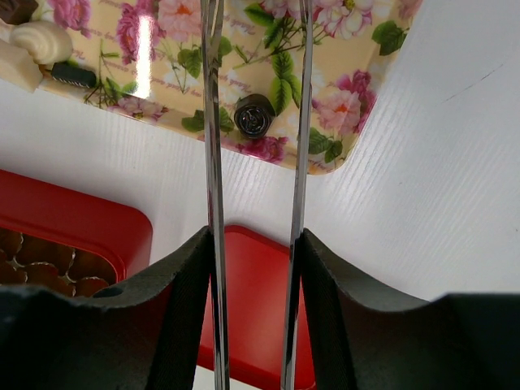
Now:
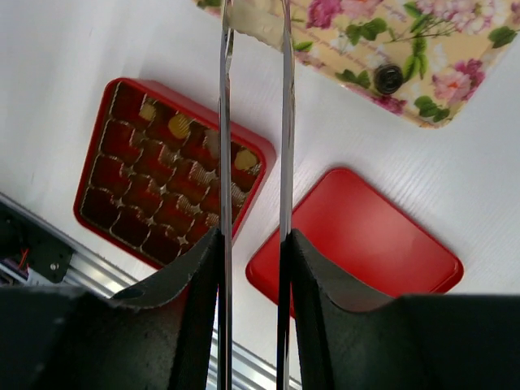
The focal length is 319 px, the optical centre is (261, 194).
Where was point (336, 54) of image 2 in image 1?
[177, 92]
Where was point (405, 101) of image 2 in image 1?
[284, 139]
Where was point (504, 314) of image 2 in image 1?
on the gripper
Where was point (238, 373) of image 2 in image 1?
out of view
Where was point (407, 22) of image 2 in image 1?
[256, 34]
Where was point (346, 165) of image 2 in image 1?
[239, 222]
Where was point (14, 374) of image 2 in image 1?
on the gripper
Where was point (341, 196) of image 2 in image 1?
[241, 256]
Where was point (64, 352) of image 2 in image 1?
on the gripper
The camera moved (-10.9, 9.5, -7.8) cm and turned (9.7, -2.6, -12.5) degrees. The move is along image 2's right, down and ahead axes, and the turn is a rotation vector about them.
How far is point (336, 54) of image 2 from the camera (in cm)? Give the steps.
Match in image 1: (177, 92)
Lens distortion: small
With the camera's turn undone = (177, 92) rotated by (-9.7, 2.6, 12.5) degrees = (212, 136)
Shift in x = 212 - 336 = -124 px
Pixels from centre = 212 - 261 = -49 px
Depth = (focal length * move right - pixels from centre * move ahead) / shift = (319 * (-10.9) - (-49) * (-7.8)) / (-124) = (-3477.1 - 382.2) / (-124) = -3859.3 / (-124) = 31.1 cm
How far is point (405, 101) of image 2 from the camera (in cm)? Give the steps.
Match in image 1: (284, 139)
Lens distortion: small
With the camera's turn undone = (284, 139) rotated by (-9.7, 2.6, 12.5) degrees = (304, 201)
Shift in x = 304 - 405 = -101 px
Pixels from centre = 304 - 261 = 43 px
Depth = (focal length * move right - pixels from centre * move ahead) / shift = (319 * (-10.9) - 43 * (-7.8)) / (-101) = (-3477.1 - (-335.4)) / (-101) = -3141.7 / (-101) = 31.1 cm
